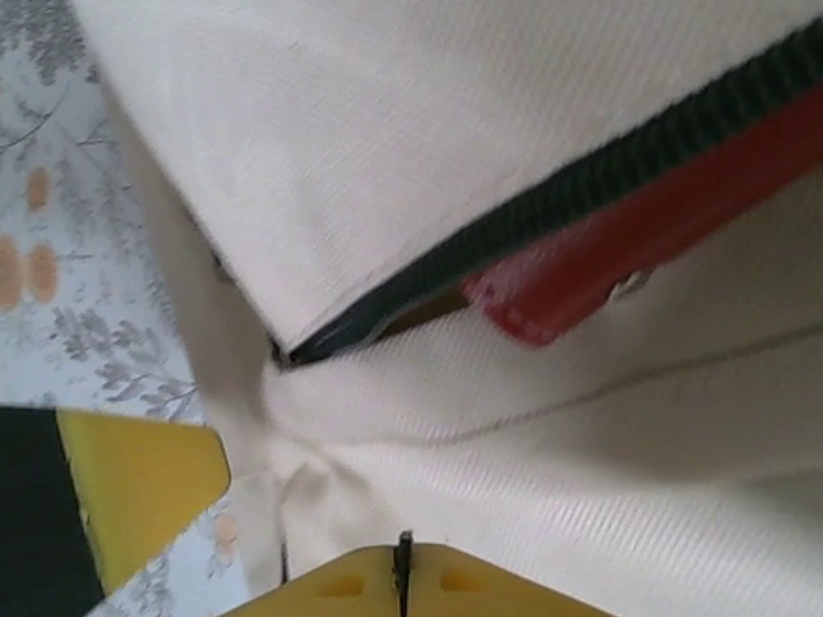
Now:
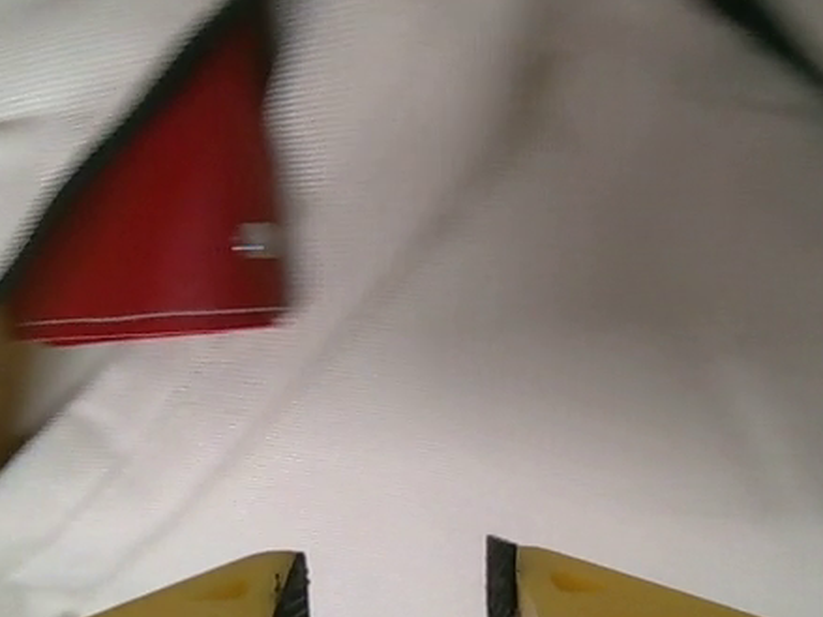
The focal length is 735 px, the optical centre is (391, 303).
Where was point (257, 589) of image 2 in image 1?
on the gripper
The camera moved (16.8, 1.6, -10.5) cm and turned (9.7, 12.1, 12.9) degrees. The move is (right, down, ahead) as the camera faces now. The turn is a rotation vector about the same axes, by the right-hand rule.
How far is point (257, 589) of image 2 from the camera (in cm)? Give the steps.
Same point in image 1: it moves with the camera, so can't triangulate
Depth ≈ 7.8 cm
